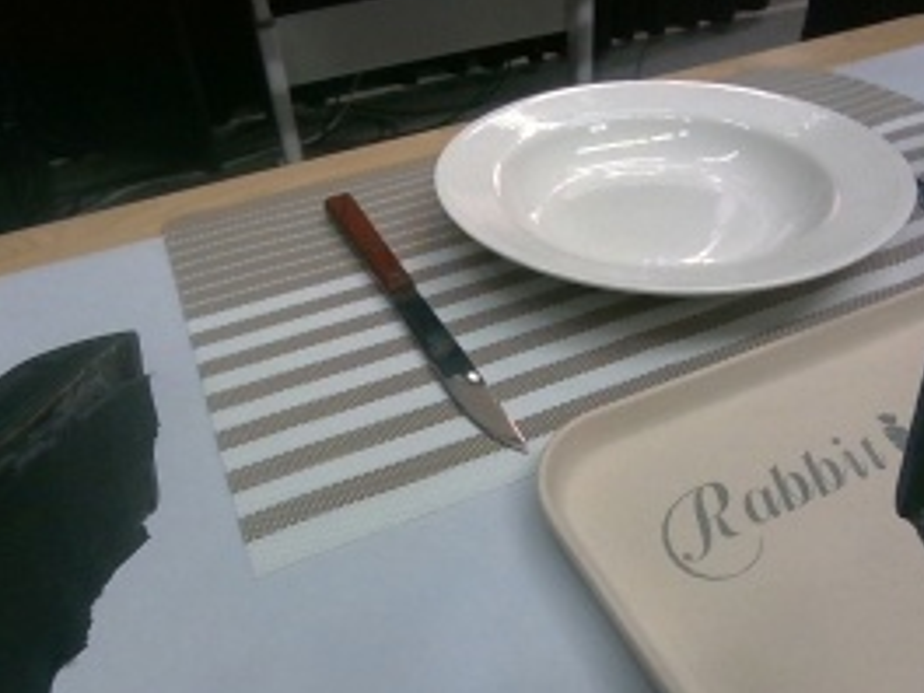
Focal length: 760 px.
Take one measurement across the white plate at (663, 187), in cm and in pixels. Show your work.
Actual span: about 20.5 cm
Edge pixels: (439, 187), (911, 187)
Apparent span = 911 - 439 = 472 px
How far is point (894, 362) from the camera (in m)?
0.283
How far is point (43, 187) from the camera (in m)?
1.790
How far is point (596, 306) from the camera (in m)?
0.328
